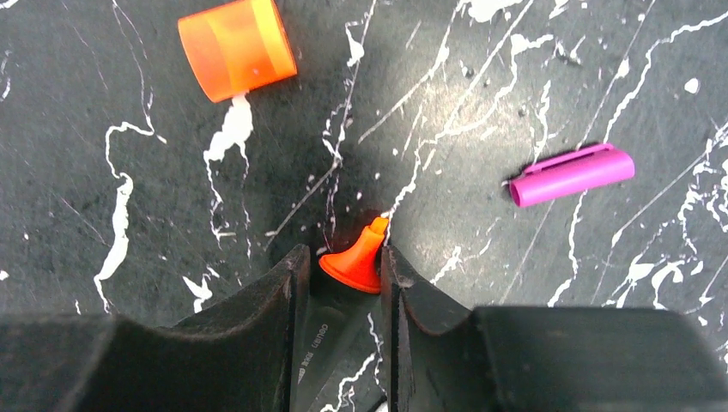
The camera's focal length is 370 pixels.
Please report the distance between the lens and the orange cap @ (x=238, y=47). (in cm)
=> Around 11.7 cm.
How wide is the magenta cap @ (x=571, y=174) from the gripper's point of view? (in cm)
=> Around 1.5 cm.
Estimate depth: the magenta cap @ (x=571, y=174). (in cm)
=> Around 13.4 cm.
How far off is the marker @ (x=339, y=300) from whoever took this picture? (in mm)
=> Around 148 mm.
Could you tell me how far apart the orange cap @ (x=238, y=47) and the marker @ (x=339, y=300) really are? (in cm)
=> Around 9.7 cm.
